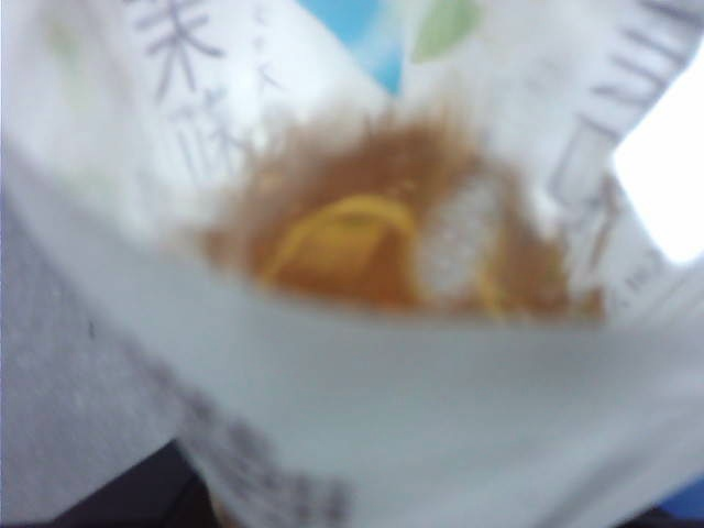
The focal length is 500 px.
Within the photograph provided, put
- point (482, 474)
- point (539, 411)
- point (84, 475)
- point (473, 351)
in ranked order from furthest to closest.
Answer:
point (84, 475)
point (473, 351)
point (539, 411)
point (482, 474)

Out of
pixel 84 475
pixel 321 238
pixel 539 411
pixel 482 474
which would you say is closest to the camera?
pixel 482 474

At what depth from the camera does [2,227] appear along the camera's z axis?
48.2cm

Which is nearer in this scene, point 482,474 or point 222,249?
point 482,474

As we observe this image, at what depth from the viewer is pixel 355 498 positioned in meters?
0.061

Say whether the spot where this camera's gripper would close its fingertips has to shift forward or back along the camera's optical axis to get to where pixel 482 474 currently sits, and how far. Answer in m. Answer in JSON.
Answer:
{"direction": "back", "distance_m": 0.030}

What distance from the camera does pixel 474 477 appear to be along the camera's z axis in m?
0.085

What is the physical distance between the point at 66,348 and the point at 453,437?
390 mm

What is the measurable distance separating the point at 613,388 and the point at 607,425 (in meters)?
0.023

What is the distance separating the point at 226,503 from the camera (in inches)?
3.35

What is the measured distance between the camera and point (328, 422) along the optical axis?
7.2 centimetres

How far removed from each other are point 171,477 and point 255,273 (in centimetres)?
12.2

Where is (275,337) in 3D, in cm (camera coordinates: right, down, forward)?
(-2.4, 2.1, 14.3)

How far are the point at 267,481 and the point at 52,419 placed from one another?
0.368 m

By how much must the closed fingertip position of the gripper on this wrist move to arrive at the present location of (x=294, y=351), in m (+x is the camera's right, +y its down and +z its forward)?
(-0.018, -0.007, 0.004)

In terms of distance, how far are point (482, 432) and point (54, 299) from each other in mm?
436

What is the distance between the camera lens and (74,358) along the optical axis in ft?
1.270

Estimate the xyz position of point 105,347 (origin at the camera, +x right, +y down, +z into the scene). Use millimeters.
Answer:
(-200, 64, 393)

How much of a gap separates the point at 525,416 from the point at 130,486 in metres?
0.082

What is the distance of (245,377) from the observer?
0.131 m

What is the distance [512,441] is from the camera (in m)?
0.086

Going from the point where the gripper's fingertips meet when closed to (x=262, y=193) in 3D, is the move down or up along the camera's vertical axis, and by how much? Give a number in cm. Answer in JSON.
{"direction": "up", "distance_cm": 6.1}

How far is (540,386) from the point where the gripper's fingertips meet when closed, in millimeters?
46

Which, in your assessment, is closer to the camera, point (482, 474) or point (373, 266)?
point (482, 474)

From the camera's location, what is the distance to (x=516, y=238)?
0.714 ft

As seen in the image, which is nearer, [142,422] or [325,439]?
[325,439]

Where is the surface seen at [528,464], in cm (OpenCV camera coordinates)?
(2.7, 3.2, 8.1)
